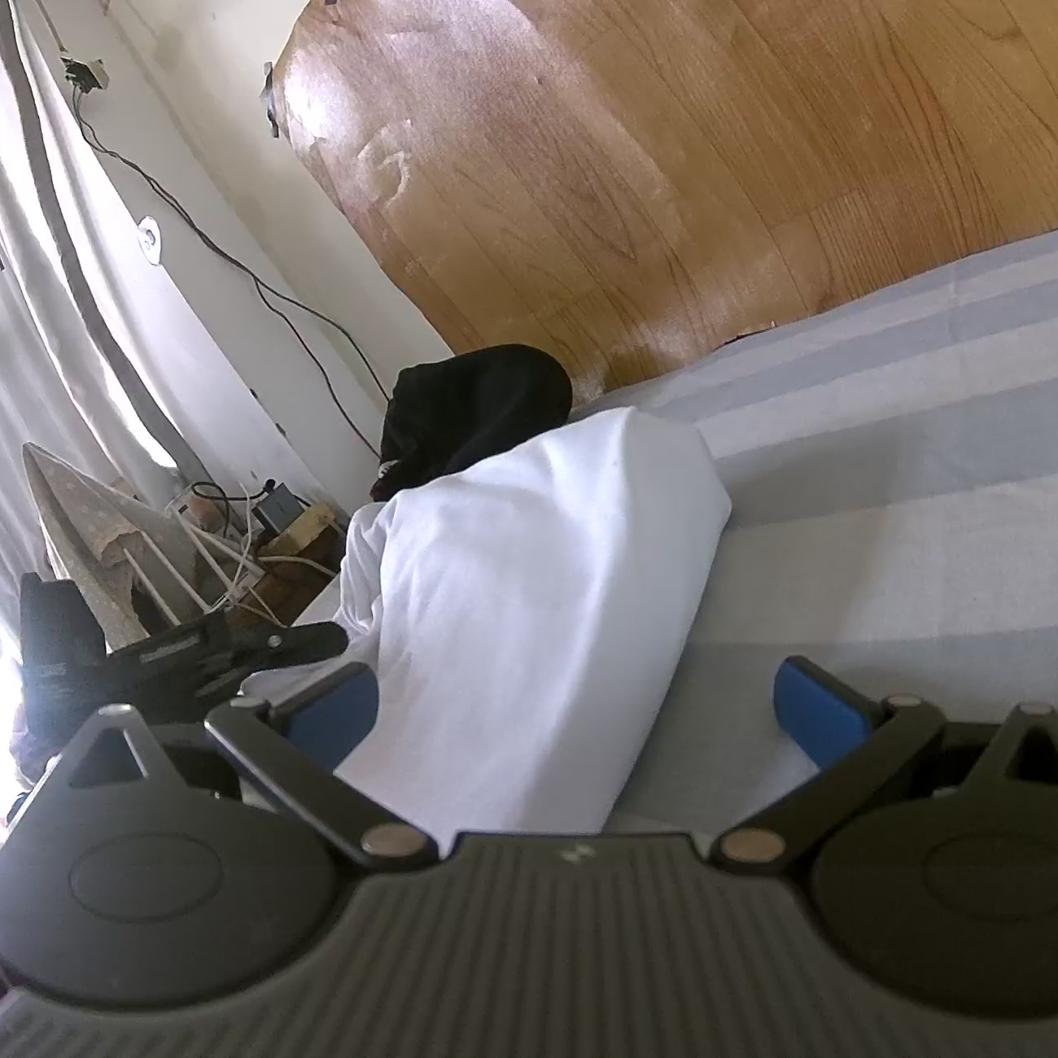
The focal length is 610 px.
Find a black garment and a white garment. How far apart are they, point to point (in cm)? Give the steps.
Black garment: at (462, 409), depth: about 53.6 cm
White garment: at (521, 601), depth: about 17.7 cm
Gap in the image plane: about 15.2 cm
Depth gap = 53.6 - 17.7 = 35.9 cm
Straight-line distance = sqrt(gap in the image plane^2 + depth gap^2) = sqrt(15.2^2 + 35.9^2) = 39.0 cm
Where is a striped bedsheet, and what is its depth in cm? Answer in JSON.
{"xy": [982, 468], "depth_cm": 16.2}
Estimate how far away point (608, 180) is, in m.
0.463
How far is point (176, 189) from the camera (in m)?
0.644
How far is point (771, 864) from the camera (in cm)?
5.3
